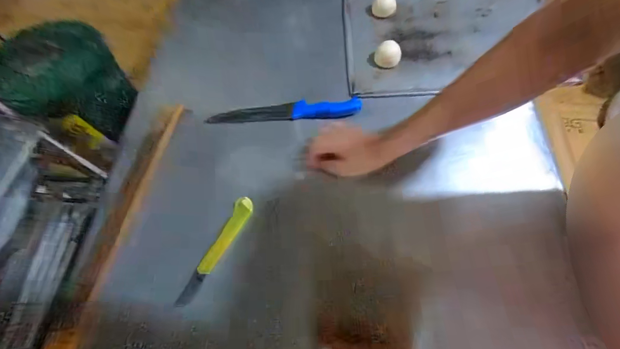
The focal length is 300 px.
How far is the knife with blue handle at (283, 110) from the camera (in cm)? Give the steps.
Edges: (208, 118), (361, 107)
Actual size ≈ 30.5 cm
Size in pixels = sqrt((361 - 208)^2 + (118 - 107)^2) = 153 px
Depth = focal length * actual size / size in pixels = 300 * 30.5 / 153 = 59.8 cm
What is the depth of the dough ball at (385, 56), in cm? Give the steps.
Edges: (388, 39), (388, 68)
Actual size ≈ 6.0 cm
Size in pixels = 68 - 39 = 29 px
Depth = focal length * actual size / size in pixels = 300 * 6.0 / 29 = 62.1 cm
